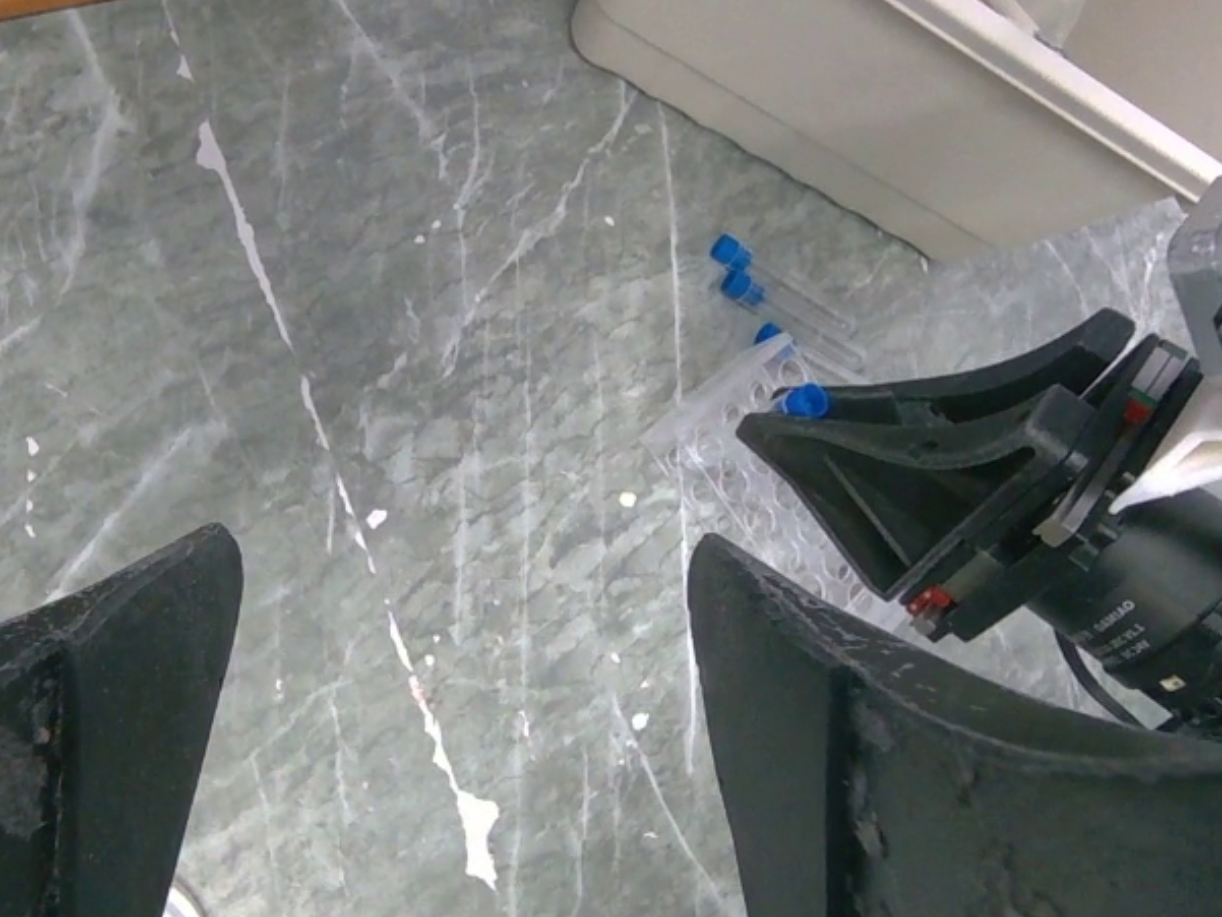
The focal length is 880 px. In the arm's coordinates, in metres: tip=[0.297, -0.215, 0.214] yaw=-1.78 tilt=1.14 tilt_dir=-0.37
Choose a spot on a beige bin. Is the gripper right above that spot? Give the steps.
Beige bin: pixel (987, 141)
Spot straight below the gripper: (306, 601)
Error right in the picture ≈ 0.255 m
Error up in the picture ≈ 0.190 m
Picture right, in the arm's axes = (cos(yaw), sin(yaw)) = (cos(-1.78), sin(-1.78)) = (-0.208, -0.978)
Picture up, in the arm's axes = (-sin(yaw), cos(yaw)) = (0.978, -0.208)
Move = error right × picture right + error up × picture up = 0.255 × (-0.208, -0.978) + 0.190 × (0.978, -0.208) = (0.133, -0.289) m
Target = tip + move = (0.297, -0.215) + (0.133, -0.289) = (0.430, -0.504) m
Length of the move = √(0.133² + (-0.289)²) = 0.318 m
Lined up (within 0.02 m)? 0.318 ≥ 0.02, so no
